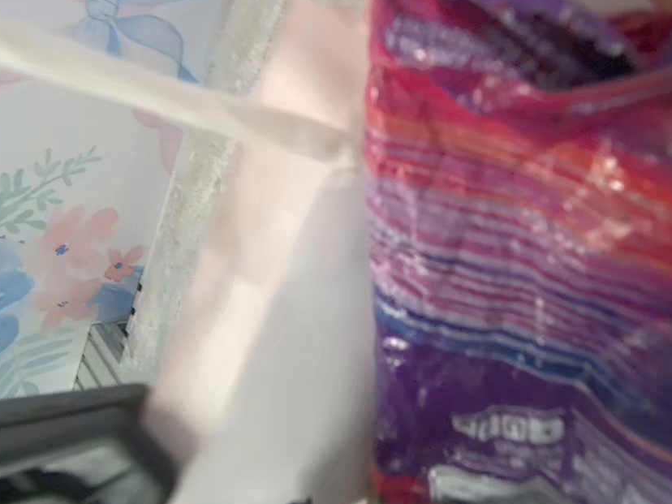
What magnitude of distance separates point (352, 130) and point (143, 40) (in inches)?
21.22

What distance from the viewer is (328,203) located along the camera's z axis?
70 millimetres

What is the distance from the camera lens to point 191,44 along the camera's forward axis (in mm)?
571

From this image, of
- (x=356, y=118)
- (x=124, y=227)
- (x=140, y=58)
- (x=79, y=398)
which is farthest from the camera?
(x=124, y=227)

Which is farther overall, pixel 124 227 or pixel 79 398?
pixel 124 227

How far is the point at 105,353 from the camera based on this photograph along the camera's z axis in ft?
2.127

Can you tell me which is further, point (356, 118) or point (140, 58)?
point (140, 58)

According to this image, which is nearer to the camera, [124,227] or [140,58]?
[140,58]

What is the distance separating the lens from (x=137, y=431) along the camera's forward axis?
0.087m

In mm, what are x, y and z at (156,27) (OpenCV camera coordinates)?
(-175, -208, 541)

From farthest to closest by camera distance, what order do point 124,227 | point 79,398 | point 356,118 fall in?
point 124,227 → point 79,398 → point 356,118

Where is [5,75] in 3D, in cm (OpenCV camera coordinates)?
(-27.8, -14.1, 47.8)

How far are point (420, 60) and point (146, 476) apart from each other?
6.9 cm

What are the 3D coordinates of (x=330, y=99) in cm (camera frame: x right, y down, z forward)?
(-0.1, -1.8, 6.6)

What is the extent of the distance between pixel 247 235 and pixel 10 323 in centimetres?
61.8

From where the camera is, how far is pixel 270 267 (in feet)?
0.244

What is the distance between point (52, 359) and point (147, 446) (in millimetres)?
641

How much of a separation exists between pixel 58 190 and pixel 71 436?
1.753ft

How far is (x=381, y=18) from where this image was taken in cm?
6.2

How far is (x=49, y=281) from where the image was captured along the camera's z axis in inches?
23.69

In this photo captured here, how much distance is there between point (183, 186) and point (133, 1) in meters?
0.167

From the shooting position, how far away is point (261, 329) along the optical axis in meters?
0.078

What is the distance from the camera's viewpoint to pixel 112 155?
57.6 cm
